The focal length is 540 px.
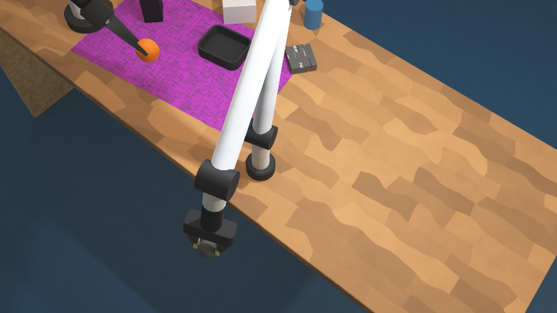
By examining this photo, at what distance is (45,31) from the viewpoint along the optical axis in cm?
158.4

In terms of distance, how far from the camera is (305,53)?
5.037ft

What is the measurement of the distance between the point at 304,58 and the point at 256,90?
61.7 centimetres

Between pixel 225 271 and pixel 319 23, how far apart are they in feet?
2.977

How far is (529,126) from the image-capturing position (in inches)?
88.35

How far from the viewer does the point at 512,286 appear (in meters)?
1.236

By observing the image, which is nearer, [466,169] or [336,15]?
[466,169]

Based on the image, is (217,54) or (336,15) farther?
(336,15)

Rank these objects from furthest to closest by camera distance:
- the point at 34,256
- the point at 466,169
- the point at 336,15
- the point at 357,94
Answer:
the point at 336,15 → the point at 34,256 → the point at 357,94 → the point at 466,169

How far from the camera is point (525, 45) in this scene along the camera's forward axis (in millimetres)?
2473

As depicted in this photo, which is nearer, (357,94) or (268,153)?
(268,153)

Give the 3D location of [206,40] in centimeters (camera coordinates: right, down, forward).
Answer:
(-21.1, -33.8, 156.3)

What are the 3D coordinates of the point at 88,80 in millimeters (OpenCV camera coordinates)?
(-531, -213, 1498)

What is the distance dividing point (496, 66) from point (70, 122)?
1.860m

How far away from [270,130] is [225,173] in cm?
30.6

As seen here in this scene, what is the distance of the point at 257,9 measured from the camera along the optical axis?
1.657 meters

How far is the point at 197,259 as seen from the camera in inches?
75.05

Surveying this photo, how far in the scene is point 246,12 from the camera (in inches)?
62.38

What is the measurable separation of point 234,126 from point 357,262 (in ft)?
1.687

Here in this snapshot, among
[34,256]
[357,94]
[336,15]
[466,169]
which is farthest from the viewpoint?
[336,15]

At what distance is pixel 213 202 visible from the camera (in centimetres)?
95.9

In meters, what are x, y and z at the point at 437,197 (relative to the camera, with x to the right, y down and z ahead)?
(0.401, 0.104, 1.346)

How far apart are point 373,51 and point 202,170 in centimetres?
85.2
